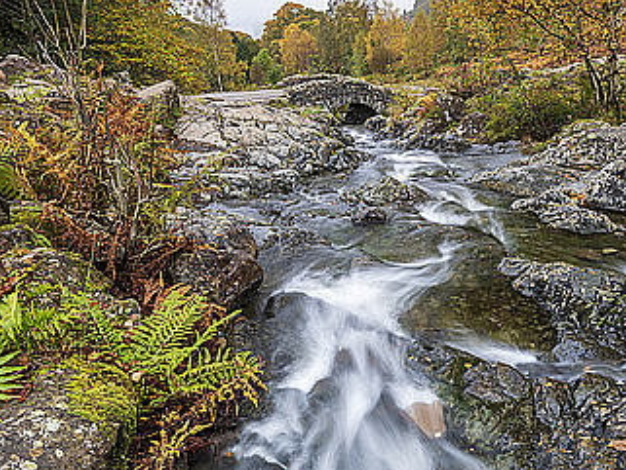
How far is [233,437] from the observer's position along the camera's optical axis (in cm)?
399

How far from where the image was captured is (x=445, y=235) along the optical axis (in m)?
7.59

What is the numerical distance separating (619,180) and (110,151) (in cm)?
807

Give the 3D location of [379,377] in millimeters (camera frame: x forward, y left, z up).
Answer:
(4630, -729, -1467)

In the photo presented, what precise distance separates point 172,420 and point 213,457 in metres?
0.51

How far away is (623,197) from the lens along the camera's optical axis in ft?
24.0

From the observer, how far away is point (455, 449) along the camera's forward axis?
360 centimetres

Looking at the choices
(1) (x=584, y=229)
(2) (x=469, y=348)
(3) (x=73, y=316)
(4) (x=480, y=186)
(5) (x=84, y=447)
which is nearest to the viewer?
(5) (x=84, y=447)

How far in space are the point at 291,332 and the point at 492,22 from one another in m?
12.9

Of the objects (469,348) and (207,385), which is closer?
(207,385)

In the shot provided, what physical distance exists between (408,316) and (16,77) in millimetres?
10691

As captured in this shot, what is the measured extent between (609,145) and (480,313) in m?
8.10

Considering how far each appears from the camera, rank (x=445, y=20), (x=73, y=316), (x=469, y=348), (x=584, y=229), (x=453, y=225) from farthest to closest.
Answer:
(x=445, y=20)
(x=453, y=225)
(x=584, y=229)
(x=469, y=348)
(x=73, y=316)

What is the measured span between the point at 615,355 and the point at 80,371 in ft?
14.5

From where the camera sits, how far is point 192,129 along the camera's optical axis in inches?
526

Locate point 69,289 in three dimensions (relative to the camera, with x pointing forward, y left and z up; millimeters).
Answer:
(4109, 1852, -435)

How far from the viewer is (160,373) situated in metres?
3.67

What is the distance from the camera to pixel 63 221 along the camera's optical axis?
485 cm

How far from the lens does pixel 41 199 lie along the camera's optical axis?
542cm

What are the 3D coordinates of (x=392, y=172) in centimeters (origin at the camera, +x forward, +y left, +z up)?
(1292, -244, 181)

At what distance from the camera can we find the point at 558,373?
3.84 m

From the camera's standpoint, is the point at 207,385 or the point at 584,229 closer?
the point at 207,385

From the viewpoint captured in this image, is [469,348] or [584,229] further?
[584,229]
